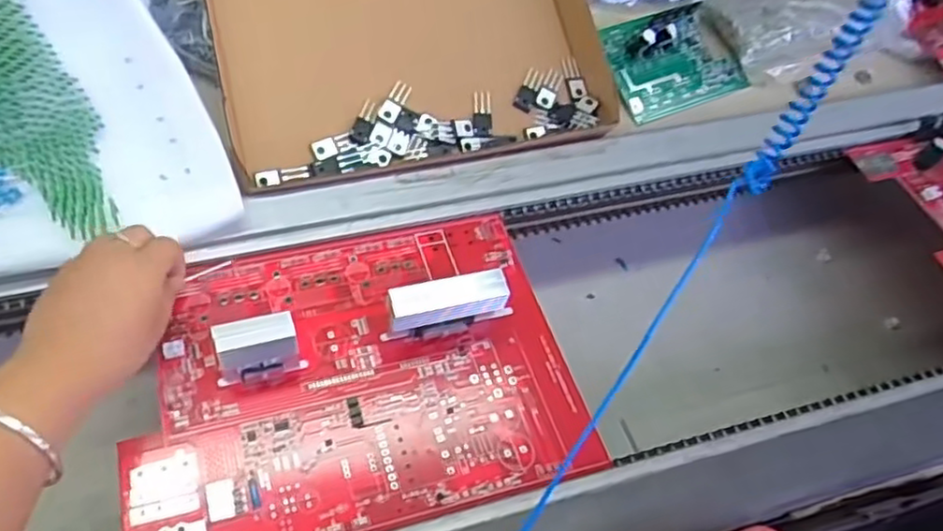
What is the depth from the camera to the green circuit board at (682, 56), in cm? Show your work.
Edges: (619, 96), (735, 55)
Real size parallel to the image plane: about 11.1 cm
Apparent size = sqrt((735 - 619)^2 + (96 - 55)^2) = 123 px
Focal length: about 660 px
Depth = focal length * real size / apparent size = 660 * 11.1 / 123 = 59.6 cm
